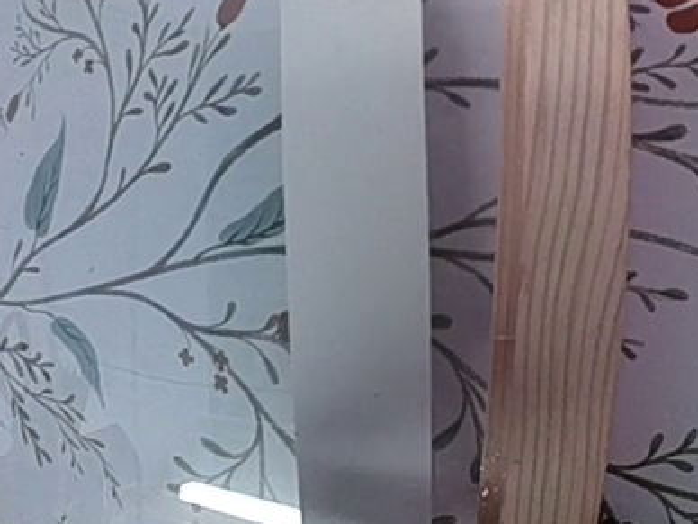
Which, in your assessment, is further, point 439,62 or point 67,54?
point 67,54

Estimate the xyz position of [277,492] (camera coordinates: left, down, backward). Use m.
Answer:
(0.015, 0.049, -0.124)

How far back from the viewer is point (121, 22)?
0.452 ft

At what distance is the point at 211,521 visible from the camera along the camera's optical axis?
0.134 m

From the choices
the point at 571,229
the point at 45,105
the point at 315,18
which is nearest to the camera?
the point at 571,229

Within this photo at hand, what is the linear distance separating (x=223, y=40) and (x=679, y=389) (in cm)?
11.1

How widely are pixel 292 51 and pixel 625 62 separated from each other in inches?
2.38

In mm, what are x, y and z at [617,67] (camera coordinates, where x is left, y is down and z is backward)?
(-38, -28, -79)

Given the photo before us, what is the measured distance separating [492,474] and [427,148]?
0.055 metres

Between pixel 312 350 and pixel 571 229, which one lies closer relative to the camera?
pixel 571 229

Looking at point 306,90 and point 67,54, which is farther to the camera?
point 67,54

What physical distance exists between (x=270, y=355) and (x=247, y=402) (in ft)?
0.041

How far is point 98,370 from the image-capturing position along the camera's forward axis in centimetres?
14.7

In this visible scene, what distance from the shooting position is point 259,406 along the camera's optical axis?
124mm

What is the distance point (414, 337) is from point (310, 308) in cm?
2.0

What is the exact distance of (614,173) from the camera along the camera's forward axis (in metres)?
0.081

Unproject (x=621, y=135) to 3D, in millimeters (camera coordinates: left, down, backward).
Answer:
(-38, -18, -80)

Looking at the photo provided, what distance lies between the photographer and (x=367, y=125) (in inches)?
4.10

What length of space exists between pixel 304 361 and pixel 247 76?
0.058 m

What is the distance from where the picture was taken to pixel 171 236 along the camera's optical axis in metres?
0.132

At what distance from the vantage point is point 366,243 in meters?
0.105

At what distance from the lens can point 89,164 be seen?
5.68 inches

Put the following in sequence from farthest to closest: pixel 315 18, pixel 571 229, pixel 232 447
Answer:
1. pixel 232 447
2. pixel 315 18
3. pixel 571 229
